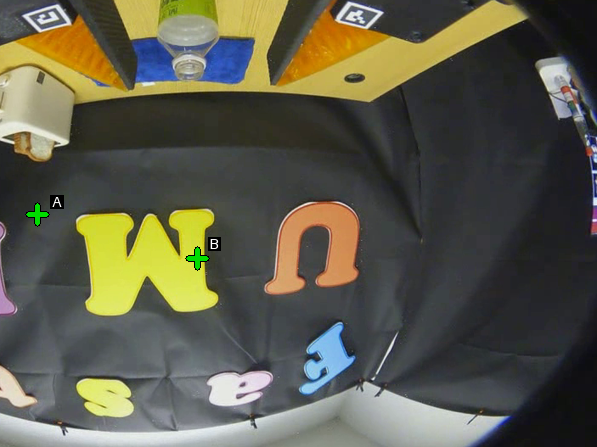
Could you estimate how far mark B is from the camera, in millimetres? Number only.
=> 585
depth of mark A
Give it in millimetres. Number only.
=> 396
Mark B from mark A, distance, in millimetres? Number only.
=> 412
